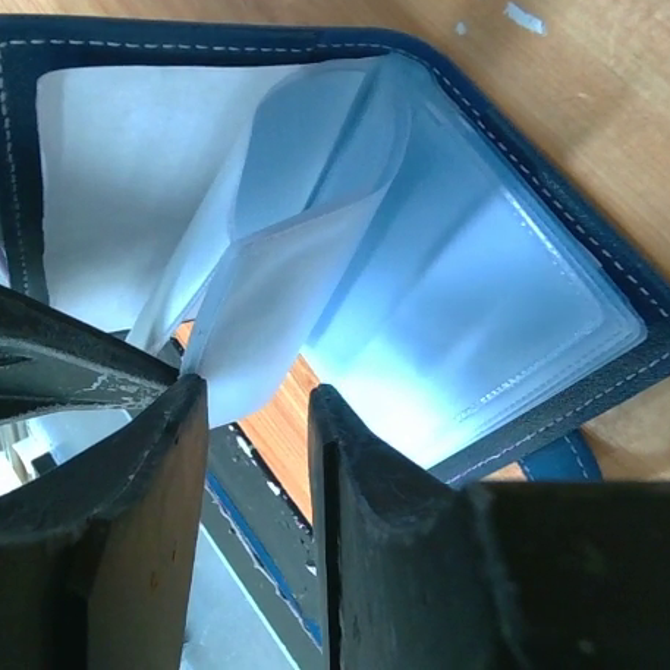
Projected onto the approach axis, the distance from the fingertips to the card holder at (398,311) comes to 2.1 centimeters.
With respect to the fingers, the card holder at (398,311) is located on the right.
